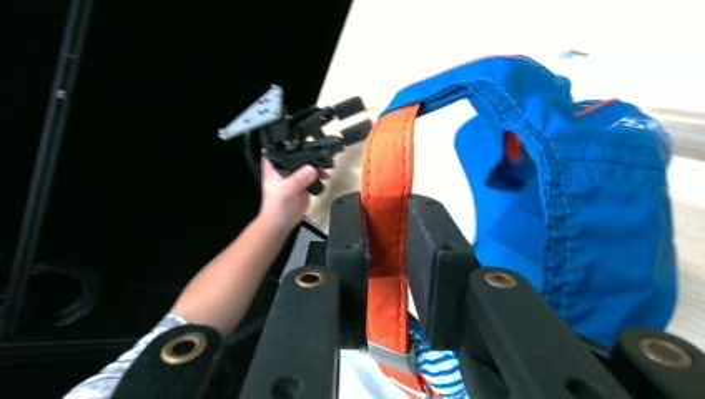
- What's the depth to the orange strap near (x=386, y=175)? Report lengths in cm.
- 10.9 cm
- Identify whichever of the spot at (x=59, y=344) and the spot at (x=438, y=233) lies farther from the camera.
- The spot at (x=59, y=344)
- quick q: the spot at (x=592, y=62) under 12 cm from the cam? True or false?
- False
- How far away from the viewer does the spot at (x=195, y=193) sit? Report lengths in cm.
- 128.7 cm
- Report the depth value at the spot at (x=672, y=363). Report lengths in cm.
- 5.2 cm
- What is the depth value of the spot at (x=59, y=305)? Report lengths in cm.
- 116.4 cm
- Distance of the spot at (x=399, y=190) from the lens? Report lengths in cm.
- 10.9 cm
